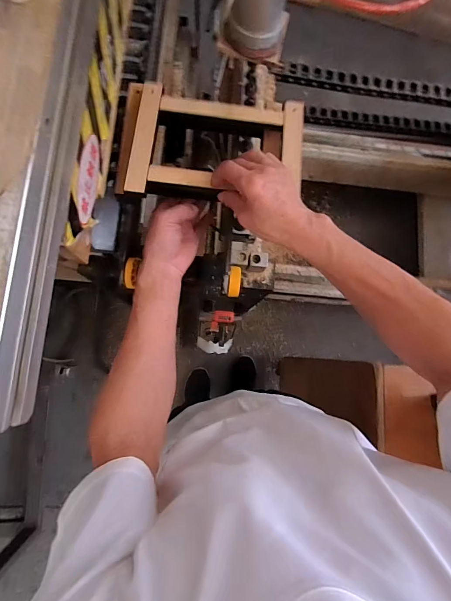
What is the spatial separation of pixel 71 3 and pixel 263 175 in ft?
0.791

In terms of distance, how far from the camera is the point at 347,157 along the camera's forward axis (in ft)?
4.723

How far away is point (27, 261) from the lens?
266 millimetres

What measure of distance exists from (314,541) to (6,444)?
5.419 feet

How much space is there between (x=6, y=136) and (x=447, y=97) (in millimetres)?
1746

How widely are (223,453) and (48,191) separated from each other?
1.007ft

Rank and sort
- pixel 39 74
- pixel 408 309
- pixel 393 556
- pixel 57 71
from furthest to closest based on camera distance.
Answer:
pixel 408 309
pixel 57 71
pixel 39 74
pixel 393 556

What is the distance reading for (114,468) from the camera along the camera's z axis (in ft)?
1.045

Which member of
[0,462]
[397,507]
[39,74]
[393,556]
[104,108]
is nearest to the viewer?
[393,556]

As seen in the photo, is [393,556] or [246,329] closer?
[393,556]

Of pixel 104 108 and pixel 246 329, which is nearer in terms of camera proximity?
pixel 104 108

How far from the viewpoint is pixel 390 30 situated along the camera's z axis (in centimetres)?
172.1

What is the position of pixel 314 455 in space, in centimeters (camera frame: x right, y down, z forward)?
(8.2, 14.3, 30.7)

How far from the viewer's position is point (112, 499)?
278 millimetres

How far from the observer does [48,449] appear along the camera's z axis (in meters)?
1.340

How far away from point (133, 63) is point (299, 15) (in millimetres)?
1521

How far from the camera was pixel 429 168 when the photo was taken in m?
1.439

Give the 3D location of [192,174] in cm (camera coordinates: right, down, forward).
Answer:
(-4.6, -17.7, 46.4)

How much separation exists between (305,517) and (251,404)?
28.3cm

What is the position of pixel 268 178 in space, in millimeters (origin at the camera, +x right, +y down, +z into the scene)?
(50, -143, 388)

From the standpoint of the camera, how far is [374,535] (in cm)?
20.2

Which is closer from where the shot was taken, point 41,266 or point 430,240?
point 41,266

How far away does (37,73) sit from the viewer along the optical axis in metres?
0.258
